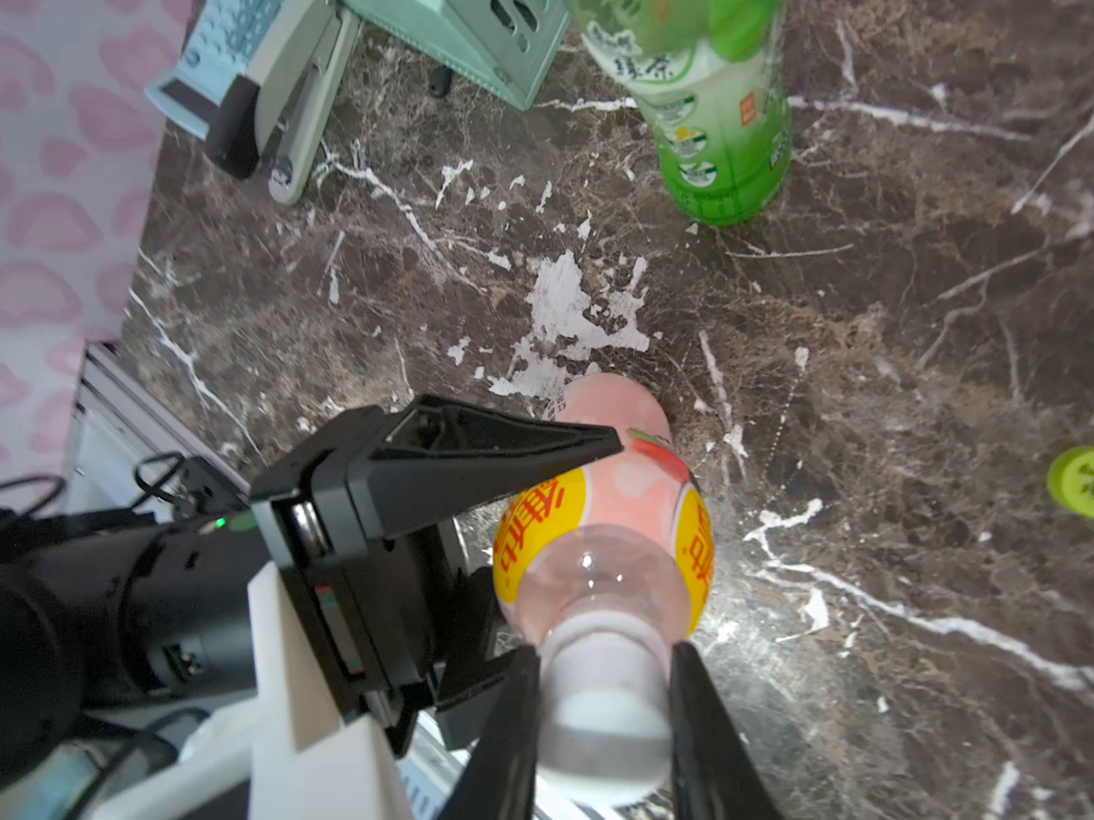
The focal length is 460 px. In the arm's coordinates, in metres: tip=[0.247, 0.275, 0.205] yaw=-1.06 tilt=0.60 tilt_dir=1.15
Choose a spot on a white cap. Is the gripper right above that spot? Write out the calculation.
White cap: pixel (605, 719)
Spot straight below the gripper: (606, 673)
Gap right in the picture ≈ 0.005 m
Gap up in the picture ≈ -0.002 m
Picture right, in the arm's axes = (cos(yaw), sin(yaw)) = (cos(-1.06), sin(-1.06)) = (0.489, -0.872)
Picture up, in the arm's axes = (-sin(yaw), cos(yaw)) = (0.872, 0.489)
Move = gap right · picture right + gap up · picture up = 0.005 · (0.489, -0.872) + (-0.002) · (0.872, 0.489) = (0.001, -0.005) m
Goal = tip + move = (0.247, 0.275) + (0.001, -0.005) = (0.248, 0.270) m
Distance to move = √(0.001² + (-0.005)²) = 0.005 m
Lined up (within 0.02 m)? 0.005 < 0.02, so yes
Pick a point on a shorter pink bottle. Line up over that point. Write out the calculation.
Shorter pink bottle: pixel (605, 539)
Spot straight below the gripper: (606, 673)
Gap right in the picture ≈ -0.011 m
Gap up in the picture ≈ 0.019 m
Picture right, in the arm's axes = (cos(yaw), sin(yaw)) = (cos(-1.06), sin(-1.06)) = (0.489, -0.872)
Picture up, in the arm's axes = (-sin(yaw), cos(yaw)) = (0.872, 0.489)
Move = gap right · picture right + gap up · picture up = -0.011 · (0.489, -0.872) + 0.019 · (0.872, 0.489) = (0.011, 0.019) m
Goal = tip + move = (0.247, 0.275) + (0.011, 0.019) = (0.258, 0.294) m
Distance to move = √(0.011² + 0.019²) = 0.022 m
Lined up before moving (within 0.02 m)? 0.022 ≥ 0.02, so no
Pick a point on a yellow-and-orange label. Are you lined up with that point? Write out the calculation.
Yellow-and-orange label: pixel (546, 510)
Spot straight below the gripper: (606, 673)
Gap right in the picture ≈ -0.030 m
Gap up in the picture ≈ 0.024 m
Picture right, in the arm's axes = (cos(yaw), sin(yaw)) = (cos(-1.06), sin(-1.06)) = (0.489, -0.872)
Picture up, in the arm's axes = (-sin(yaw), cos(yaw)) = (0.872, 0.489)
Move = gap right · picture right + gap up · picture up = -0.030 · (0.489, -0.872) + 0.024 · (0.872, 0.489) = (0.006, 0.038) m
Goal = tip + move = (0.247, 0.275) + (0.006, 0.038) = (0.253, 0.313) m
Distance to move = √(0.006² + 0.038²) = 0.038 m
Lined up (within 0.02 m)? 0.038 ≥ 0.02, so no
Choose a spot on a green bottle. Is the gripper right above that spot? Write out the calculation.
Green bottle: pixel (692, 55)
Spot straight below the gripper: (606, 673)
Gap right in the picture ≈ 0.010 m
Gap up in the picture ≈ 0.146 m
Picture right, in the arm's axes = (cos(yaw), sin(yaw)) = (cos(-1.06), sin(-1.06)) = (0.489, -0.872)
Picture up, in the arm's axes = (-sin(yaw), cos(yaw)) = (0.872, 0.489)
Move = gap right · picture right + gap up · picture up = 0.010 · (0.489, -0.872) + 0.146 · (0.872, 0.489) = (0.132, 0.063) m
Goal = tip + move = (0.247, 0.275) + (0.132, 0.063) = (0.379, 0.338) m
Distance to move = √(0.132² + 0.063²) = 0.146 m
Lined up (within 0.02 m)? 0.146 ≥ 0.02, so no
